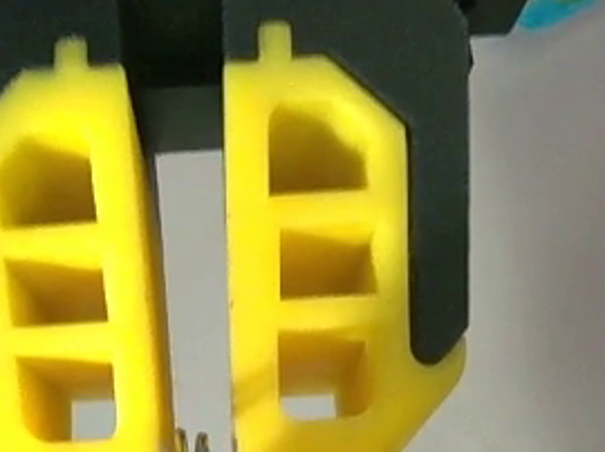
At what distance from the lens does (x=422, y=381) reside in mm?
99

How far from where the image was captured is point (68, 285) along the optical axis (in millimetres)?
98

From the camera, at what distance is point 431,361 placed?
9.9 cm

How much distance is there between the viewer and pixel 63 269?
9.6 cm

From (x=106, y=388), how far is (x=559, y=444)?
0.271 meters

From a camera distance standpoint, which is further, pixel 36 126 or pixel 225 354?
pixel 225 354

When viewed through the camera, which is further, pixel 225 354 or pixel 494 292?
pixel 494 292

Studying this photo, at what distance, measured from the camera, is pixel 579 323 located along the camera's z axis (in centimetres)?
37.5

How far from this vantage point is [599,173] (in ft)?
1.425

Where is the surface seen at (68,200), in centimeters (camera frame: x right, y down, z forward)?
(-2.8, -0.3, 10.3)

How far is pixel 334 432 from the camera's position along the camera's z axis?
9.7 cm

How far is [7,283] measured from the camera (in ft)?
0.307

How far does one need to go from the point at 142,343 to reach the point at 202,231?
0.277m

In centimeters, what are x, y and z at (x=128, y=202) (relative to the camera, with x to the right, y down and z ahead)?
(-1.9, -0.3, 9.6)

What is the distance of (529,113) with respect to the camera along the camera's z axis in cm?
45.3

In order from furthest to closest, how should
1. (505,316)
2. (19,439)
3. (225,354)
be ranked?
(505,316), (225,354), (19,439)

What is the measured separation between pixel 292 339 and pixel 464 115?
31mm

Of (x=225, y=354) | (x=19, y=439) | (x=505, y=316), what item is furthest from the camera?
(x=505, y=316)

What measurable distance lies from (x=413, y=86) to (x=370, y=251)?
0.019 meters

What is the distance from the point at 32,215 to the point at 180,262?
259 millimetres

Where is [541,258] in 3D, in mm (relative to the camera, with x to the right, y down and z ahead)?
(101, 15, 394)

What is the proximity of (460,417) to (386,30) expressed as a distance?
10.19 inches
